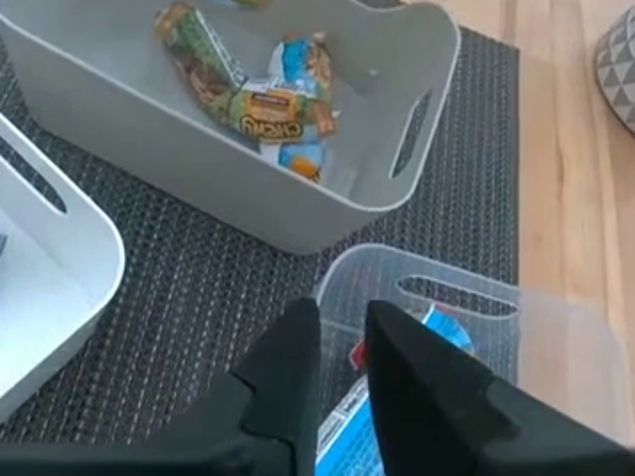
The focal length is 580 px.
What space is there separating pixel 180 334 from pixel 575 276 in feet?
0.827

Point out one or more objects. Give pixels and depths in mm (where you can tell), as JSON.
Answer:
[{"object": "white tray", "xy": [54, 288], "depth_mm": 252}, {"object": "clear tray", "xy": [552, 334]}]

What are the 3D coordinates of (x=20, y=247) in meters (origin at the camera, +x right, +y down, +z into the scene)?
(-0.136, 0.004, 0.254)

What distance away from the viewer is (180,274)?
0.282m

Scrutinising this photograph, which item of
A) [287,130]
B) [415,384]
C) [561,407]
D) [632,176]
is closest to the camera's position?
[415,384]

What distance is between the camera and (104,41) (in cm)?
31.0

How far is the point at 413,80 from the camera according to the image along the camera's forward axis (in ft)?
1.032

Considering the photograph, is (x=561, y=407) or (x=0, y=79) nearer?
(x=0, y=79)

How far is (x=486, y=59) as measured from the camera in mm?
422

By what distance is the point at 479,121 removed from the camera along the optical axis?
39.5cm

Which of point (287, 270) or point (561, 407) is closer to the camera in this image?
point (287, 270)

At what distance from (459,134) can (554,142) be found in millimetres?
78

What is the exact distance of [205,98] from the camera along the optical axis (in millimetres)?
310

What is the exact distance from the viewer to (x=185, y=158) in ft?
0.813

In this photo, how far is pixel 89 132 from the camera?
262mm

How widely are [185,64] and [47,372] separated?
0.180 metres

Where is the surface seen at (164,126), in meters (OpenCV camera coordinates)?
(-0.063, -0.045, 0.230)

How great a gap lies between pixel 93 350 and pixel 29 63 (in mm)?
127
